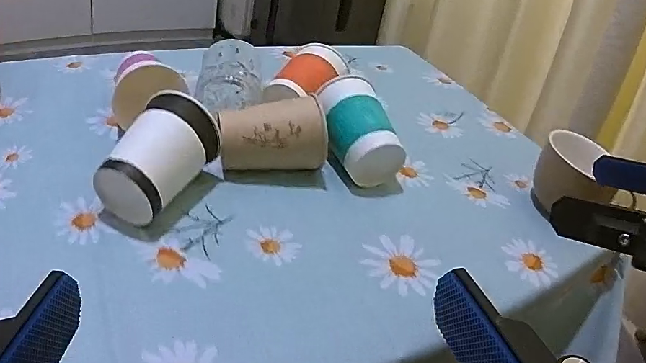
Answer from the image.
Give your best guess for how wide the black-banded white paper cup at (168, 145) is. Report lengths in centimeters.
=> 6.0 centimeters.
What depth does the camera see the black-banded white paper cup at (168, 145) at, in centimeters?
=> 32.3 centimeters.
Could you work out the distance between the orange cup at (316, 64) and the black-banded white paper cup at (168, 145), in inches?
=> 8.5 inches.
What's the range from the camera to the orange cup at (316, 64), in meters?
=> 0.471 meters.
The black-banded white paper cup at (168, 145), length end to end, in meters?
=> 0.109 meters.
